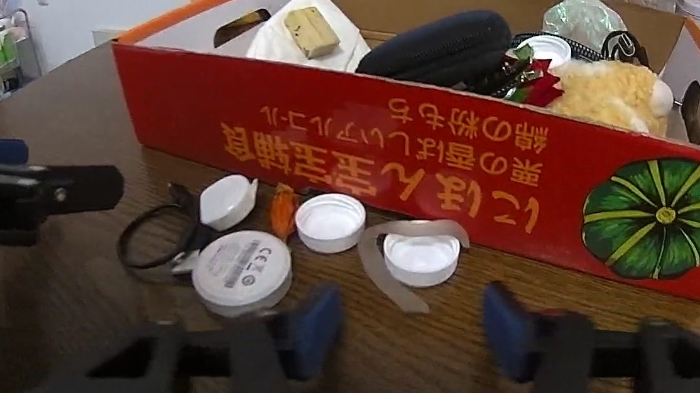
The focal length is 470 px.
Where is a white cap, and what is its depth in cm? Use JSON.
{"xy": [421, 258], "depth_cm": 17.8}
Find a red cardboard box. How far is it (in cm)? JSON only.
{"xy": [385, 141], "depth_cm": 18.1}
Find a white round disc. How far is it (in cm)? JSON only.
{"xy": [240, 270], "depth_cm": 16.0}
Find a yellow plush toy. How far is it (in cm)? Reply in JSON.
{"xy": [606, 98], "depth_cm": 19.2}
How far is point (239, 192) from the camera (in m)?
0.20
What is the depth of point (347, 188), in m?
0.20
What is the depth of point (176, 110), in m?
0.22
